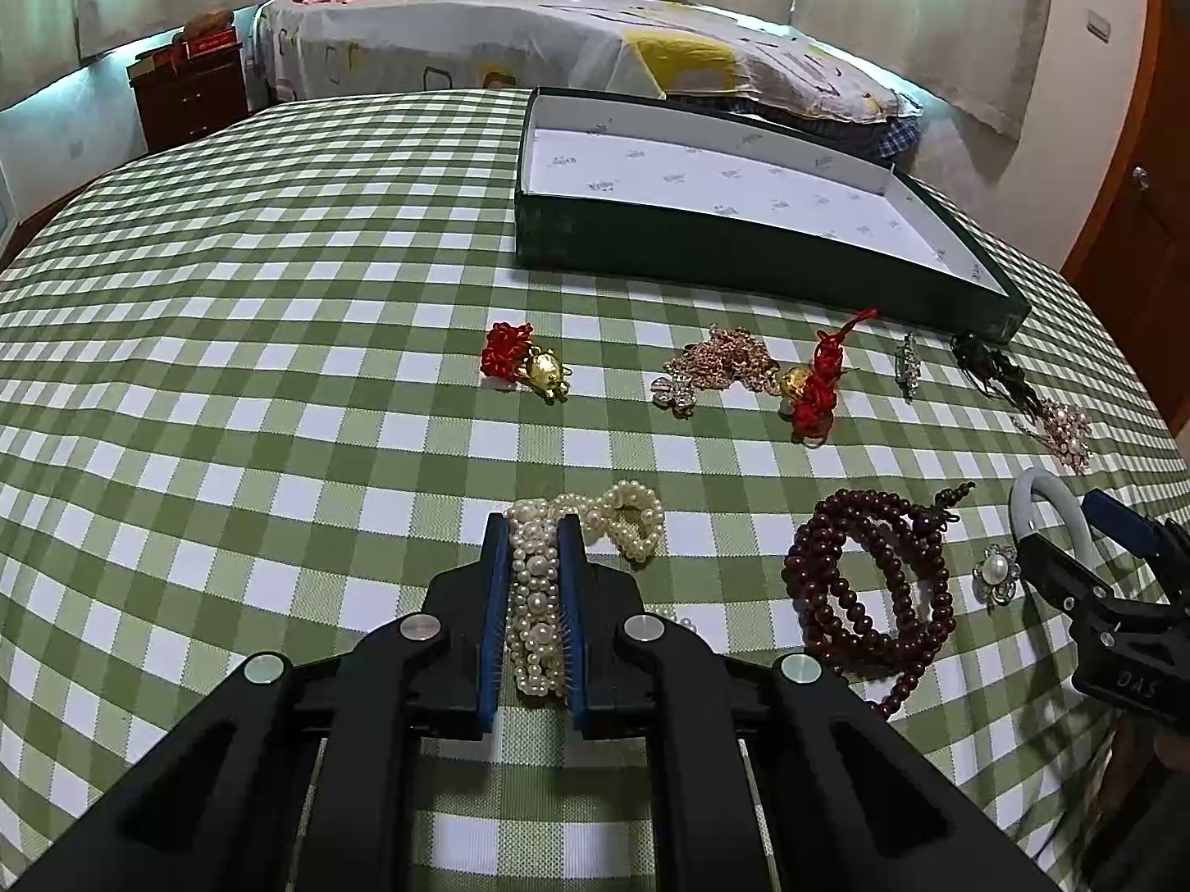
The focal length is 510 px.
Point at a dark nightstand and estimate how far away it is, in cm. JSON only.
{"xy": [189, 101], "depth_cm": 132.8}
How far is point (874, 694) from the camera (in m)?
0.101
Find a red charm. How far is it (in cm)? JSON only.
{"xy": [508, 341], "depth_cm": 17.1}
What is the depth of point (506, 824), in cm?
8.3
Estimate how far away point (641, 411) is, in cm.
16.8
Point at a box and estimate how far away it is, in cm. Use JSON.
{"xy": [626, 185], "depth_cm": 28.4}
